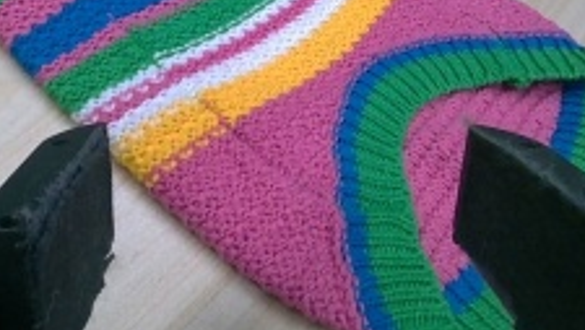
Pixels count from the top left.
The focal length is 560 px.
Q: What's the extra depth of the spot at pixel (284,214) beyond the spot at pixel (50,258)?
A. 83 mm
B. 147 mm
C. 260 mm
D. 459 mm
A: A
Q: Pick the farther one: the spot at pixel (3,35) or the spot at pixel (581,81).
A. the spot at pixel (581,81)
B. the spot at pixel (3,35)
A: A
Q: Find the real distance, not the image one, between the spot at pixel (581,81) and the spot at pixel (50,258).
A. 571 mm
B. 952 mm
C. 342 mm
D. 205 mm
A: D
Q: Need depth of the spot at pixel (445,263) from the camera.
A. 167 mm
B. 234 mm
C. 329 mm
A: A
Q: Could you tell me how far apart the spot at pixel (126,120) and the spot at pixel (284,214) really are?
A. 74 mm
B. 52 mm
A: B
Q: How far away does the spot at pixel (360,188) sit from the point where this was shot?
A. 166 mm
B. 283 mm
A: A
